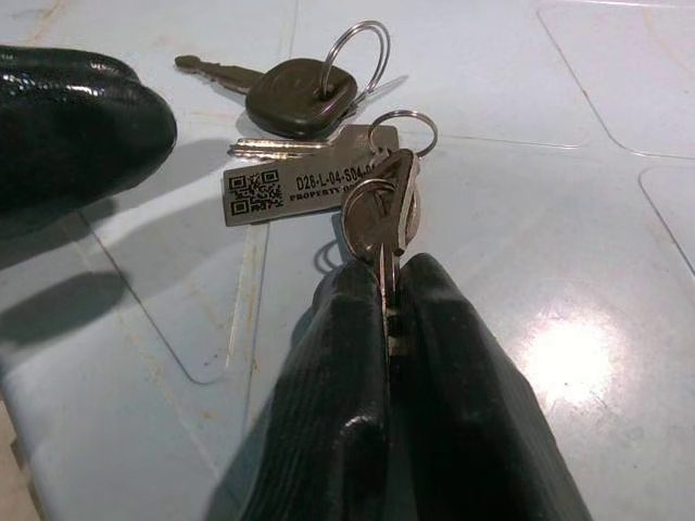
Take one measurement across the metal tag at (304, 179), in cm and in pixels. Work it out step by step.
True span ≈ 4.5 cm
Opposite edges: (223, 210), (373, 154)
Span in the image = √((373 − 223)² + (210 − 154)²) = 160 px
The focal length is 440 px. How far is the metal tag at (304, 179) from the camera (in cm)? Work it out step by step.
Distance from the camera = focal length × true span ÷ span in the image = 440 × 4.5 ÷ 160 = 12.4 cm
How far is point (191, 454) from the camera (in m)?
0.08
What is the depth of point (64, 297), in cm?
10.3
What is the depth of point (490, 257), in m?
0.11
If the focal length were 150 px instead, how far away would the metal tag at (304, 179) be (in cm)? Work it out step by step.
Distance from the camera = focal length × true span ÷ span in the image = 150 × 4.5 ÷ 160 = 4.2 cm
